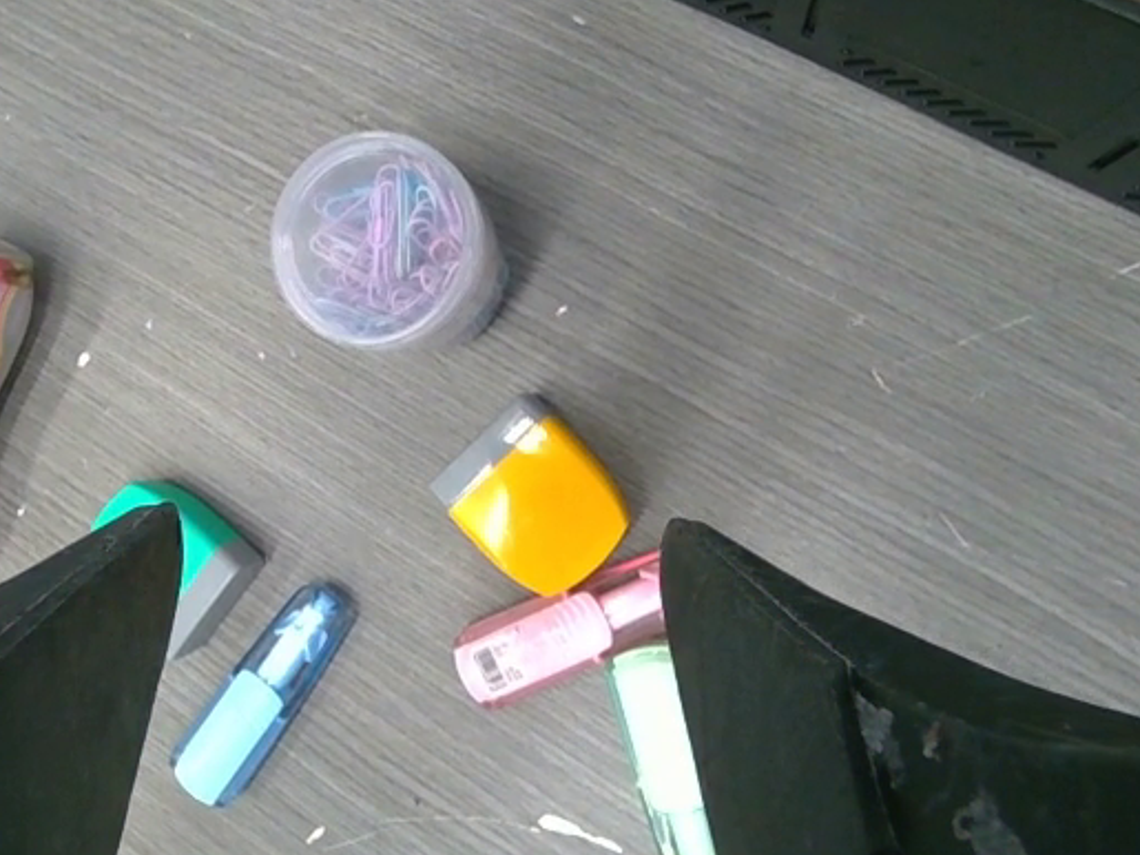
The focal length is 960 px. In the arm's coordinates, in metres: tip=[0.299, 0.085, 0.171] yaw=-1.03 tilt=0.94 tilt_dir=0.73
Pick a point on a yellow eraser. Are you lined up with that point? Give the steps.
Yellow eraser: pixel (527, 495)
Where the gripper would land if lowered vertically: (539, 498)
Error right in the picture ~ -0.003 m
Error up in the picture ~ 0.001 m
Picture right, in the arm's axes = (cos(yaw), sin(yaw)) = (cos(-1.03), sin(-1.03)) = (0.515, -0.857)
Picture up, in the arm's axes = (-sin(yaw), cos(yaw)) = (0.857, 0.515)
Move = error right * picture right + error up * picture up = -0.003 * (0.515, -0.857) + 0.001 * (0.857, 0.515) = (-0.001, 0.003) m
Target = tip + move = (0.299, 0.085) + (-0.001, 0.003) = (0.298, 0.088) m
Length of the move = sqrt((-0.001)**2 + 0.003**2) = 0.003 m
Lined up (within 0.02 m)? 0.003 < 0.02, so yes
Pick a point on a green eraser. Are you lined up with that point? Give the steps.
Green eraser: pixel (222, 561)
Where the gripper would land if lowered vertically: (539, 498)
Error right in the picture ~ -0.104 m
Error up in the picture ~ -0.022 m
Picture right, in the arm's axes = (cos(yaw), sin(yaw)) = (cos(-1.03), sin(-1.03)) = (0.515, -0.857)
Picture up, in the arm's axes = (-sin(yaw), cos(yaw)) = (0.857, 0.515)
Move = error right * picture right + error up * picture up = -0.104 * (0.515, -0.857) + (-0.022) * (0.857, 0.515) = (-0.072, 0.078) m
Target = tip + move = (0.299, 0.085) + (-0.072, 0.078) = (0.227, 0.163) m
Length of the move = sqrt((-0.072)**2 + 0.078**2) = 0.106 m
Lined up (within 0.02 m)? 0.106 >= 0.02, so no
